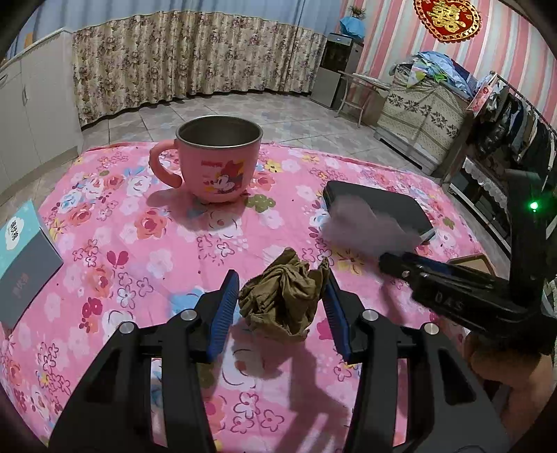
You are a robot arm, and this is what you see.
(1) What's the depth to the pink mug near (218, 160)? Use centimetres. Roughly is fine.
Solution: Somewhere near 16 cm.
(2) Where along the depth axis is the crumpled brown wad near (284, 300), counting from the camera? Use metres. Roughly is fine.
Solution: Approximately 0.10 m.
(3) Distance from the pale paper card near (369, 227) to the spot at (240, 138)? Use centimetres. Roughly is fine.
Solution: Approximately 15 cm.
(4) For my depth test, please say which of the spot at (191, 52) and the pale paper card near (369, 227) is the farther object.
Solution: the spot at (191, 52)
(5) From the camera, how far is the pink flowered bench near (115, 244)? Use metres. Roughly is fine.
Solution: The pink flowered bench near (115, 244) sits about 0.15 m away.
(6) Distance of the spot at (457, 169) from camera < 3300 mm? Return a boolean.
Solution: true
